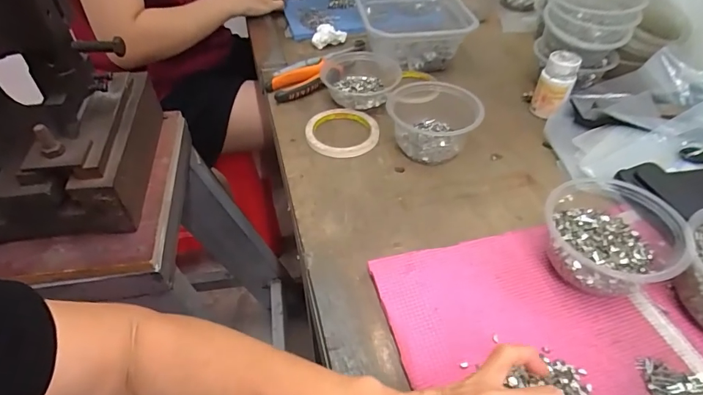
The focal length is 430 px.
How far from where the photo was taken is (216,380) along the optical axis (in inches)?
11.29

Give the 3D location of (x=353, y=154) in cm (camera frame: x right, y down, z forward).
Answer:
(0.2, -5.6, 54.7)

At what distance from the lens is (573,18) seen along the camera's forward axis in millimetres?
585

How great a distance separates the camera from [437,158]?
534 mm

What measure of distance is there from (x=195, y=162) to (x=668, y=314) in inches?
26.55

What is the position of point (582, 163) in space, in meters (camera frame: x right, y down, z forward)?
(0.281, -0.042, 0.519)

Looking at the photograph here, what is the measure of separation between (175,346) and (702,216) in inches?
17.85

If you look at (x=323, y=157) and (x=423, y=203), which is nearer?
(x=423, y=203)

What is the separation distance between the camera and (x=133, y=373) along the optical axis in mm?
302

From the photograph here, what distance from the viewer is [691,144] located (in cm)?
52.9

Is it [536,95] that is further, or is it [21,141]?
[536,95]

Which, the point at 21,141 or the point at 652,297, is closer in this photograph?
the point at 652,297

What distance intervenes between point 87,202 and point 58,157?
0.179ft

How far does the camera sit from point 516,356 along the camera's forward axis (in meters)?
0.28

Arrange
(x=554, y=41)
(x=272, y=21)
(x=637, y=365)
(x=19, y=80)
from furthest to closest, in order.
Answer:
1. (x=272, y=21)
2. (x=554, y=41)
3. (x=19, y=80)
4. (x=637, y=365)

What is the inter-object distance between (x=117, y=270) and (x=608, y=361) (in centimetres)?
49.2

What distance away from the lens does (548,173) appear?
1.725 feet

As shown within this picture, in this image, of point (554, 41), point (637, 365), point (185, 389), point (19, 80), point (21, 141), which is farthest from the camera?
point (554, 41)

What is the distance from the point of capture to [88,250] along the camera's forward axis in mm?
482

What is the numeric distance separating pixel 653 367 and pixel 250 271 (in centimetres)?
81.7

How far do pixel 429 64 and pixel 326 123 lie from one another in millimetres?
205

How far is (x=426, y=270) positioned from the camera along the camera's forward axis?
1.347 ft

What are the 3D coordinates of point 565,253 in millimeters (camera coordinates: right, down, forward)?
(193, 50, 385)
